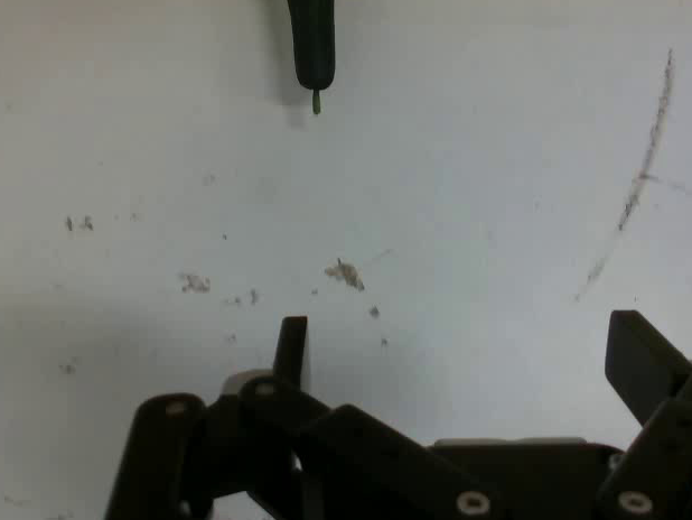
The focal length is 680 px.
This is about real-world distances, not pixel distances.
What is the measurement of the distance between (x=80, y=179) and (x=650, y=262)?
0.959ft

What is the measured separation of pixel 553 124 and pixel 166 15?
0.689ft

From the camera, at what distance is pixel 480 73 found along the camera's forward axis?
0.36 metres

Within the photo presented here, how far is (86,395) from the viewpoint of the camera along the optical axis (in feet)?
1.10

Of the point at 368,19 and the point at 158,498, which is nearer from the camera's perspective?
the point at 158,498

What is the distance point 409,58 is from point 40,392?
0.25 m

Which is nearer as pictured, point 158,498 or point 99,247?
point 158,498

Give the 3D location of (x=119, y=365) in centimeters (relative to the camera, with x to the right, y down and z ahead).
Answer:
(-11.2, 5.2, 33.7)

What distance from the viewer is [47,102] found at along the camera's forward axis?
35.0 cm

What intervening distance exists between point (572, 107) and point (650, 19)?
0.06 meters

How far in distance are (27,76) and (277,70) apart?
128mm

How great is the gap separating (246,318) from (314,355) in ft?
0.13

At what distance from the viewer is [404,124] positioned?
1.156ft

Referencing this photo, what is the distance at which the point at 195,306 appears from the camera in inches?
13.40

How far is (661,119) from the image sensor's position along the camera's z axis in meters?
0.35

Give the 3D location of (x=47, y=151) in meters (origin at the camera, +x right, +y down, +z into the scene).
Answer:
(-0.152, -0.055, 0.348)

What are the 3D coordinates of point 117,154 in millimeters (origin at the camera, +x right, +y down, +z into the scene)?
(-117, -54, 348)

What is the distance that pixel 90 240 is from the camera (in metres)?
0.34

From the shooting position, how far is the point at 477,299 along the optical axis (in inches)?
13.50

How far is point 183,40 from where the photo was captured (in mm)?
355
